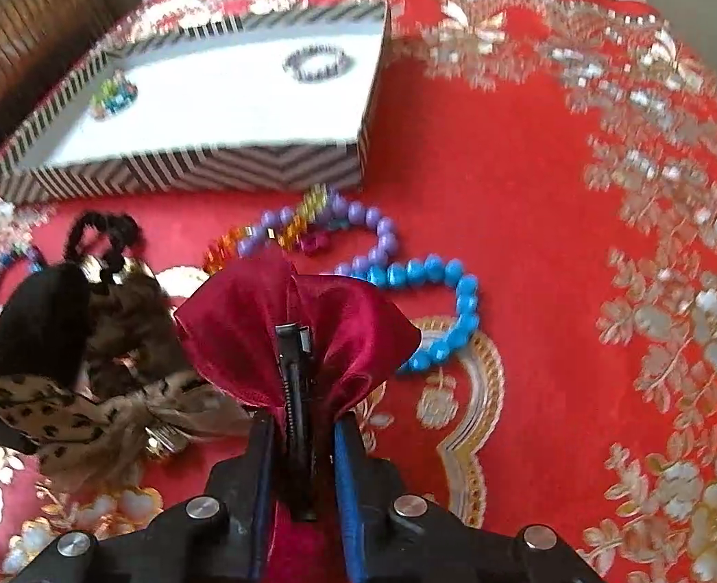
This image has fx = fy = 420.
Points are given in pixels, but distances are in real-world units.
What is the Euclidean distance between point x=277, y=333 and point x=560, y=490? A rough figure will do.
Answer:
13 cm.
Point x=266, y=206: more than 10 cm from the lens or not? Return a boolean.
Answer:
True
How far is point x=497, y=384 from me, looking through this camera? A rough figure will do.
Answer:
17 cm.
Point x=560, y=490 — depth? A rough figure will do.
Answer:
14 cm.
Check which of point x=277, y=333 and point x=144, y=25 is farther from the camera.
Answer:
Point x=144, y=25.
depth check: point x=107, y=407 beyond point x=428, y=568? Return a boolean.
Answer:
True
